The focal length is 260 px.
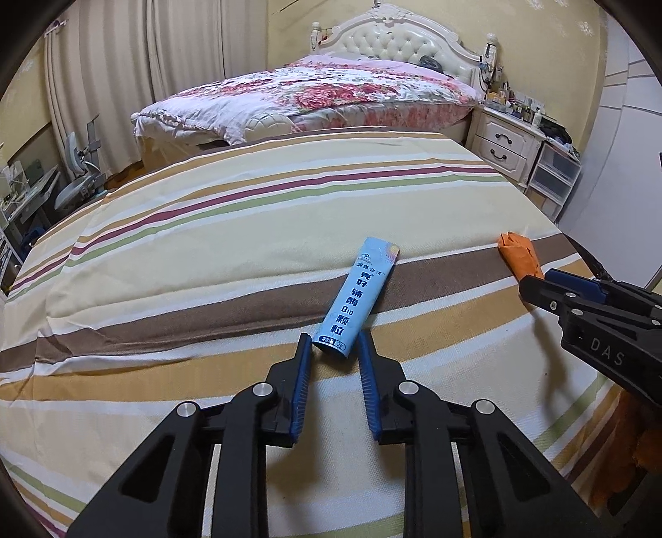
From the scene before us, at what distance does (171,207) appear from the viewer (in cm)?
21.0

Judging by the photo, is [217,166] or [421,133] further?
[421,133]

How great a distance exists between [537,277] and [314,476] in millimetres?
174

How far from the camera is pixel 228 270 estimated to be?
0.520 feet

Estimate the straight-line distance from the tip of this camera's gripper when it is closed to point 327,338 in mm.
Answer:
13

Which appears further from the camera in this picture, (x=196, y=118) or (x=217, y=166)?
(x=196, y=118)

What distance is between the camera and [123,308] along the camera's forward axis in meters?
0.136

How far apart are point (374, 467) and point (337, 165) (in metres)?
0.259

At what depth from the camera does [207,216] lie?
0.197m

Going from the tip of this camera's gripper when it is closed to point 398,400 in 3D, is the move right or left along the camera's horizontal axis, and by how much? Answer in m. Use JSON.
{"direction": "right", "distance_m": 0.021}

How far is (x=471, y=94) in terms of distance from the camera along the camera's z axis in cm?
108.4

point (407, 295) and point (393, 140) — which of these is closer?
point (407, 295)

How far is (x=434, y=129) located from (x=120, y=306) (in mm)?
1290

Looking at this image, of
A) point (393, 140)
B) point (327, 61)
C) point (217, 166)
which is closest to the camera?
point (217, 166)

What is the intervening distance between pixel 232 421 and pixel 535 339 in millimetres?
174

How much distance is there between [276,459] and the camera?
0.091 meters

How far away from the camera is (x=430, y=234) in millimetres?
182

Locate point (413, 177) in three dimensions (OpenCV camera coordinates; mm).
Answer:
(81, -102, 236)

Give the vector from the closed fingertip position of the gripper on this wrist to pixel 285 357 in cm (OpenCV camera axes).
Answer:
(-2.5, 0.6, -0.7)

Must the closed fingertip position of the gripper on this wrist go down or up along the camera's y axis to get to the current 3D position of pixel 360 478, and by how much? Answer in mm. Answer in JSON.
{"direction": "down", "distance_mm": 54}

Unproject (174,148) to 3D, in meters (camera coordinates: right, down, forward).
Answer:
(-0.598, -0.484, 0.722)

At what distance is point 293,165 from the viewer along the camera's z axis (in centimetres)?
25.0

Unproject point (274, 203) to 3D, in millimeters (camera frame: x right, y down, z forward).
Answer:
(-51, -63, 205)

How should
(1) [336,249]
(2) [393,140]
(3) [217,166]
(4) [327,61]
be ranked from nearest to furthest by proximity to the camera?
(1) [336,249]
(3) [217,166]
(2) [393,140]
(4) [327,61]

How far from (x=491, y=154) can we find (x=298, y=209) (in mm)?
1795

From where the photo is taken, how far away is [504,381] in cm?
11.1

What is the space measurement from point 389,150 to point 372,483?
12.52 inches
